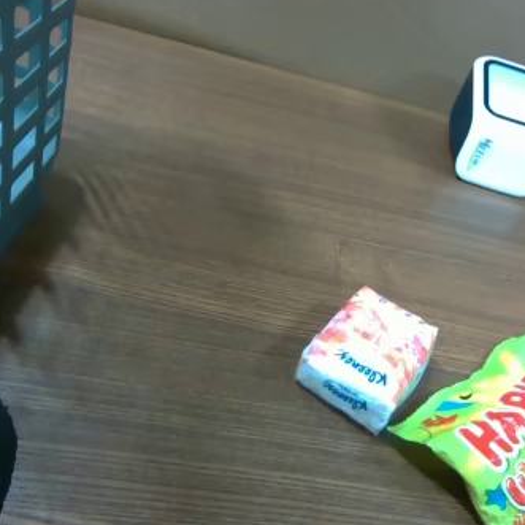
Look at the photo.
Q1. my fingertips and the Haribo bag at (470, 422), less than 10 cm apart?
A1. No

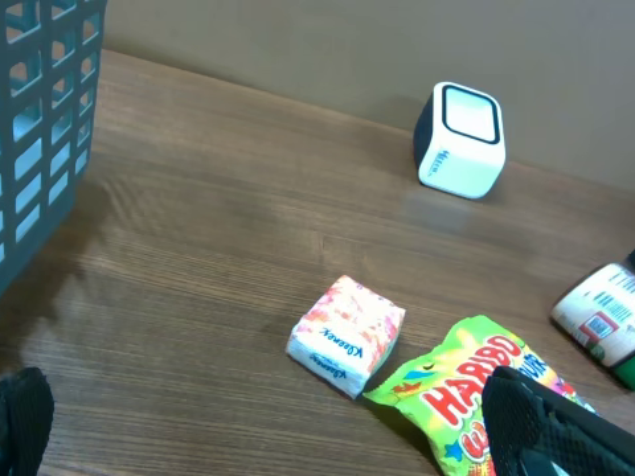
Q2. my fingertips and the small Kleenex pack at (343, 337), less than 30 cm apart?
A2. Yes

